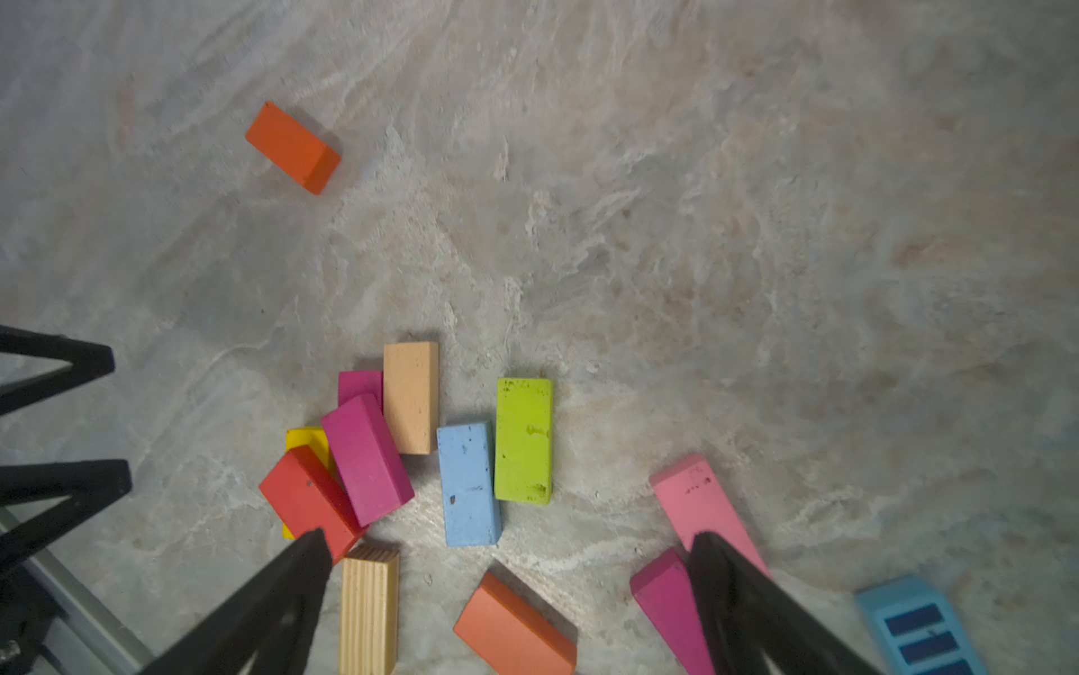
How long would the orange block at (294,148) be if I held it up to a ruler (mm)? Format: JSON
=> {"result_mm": 63}
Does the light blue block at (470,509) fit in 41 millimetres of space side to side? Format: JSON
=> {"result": true}
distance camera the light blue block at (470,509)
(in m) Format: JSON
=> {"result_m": 0.209}
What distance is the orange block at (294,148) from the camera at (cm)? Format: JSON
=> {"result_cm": 24.8}
